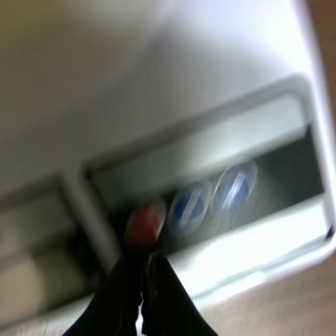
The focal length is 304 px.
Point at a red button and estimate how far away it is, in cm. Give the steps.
Position in the image: (144, 222)
Endpoints: (134, 252), (154, 200)
Size in the image = sqrt((154 - 134)^2 + (252 - 200)^2) = 56 px
Actual size: about 1.7 cm
Depth = focal length * actual size / size in the image = 304 * 1.7 / 56 = 9.2 cm
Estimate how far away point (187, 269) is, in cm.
9.8
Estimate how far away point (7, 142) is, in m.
0.083
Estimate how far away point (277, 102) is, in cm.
8.6
